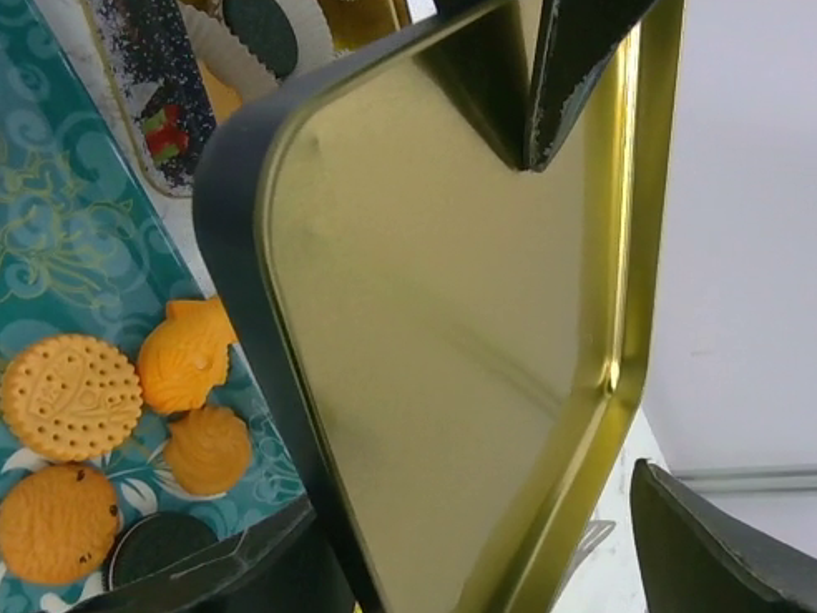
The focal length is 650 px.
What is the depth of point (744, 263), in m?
0.65
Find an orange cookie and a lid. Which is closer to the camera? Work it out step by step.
Orange cookie: at (70, 396), depth ≈ 23.9 cm
Lid: at (439, 308), depth ≈ 13.4 cm
Depths: 13.4 < 23.9
Closer: lid
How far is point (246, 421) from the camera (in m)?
0.31
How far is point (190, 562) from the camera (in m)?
0.09
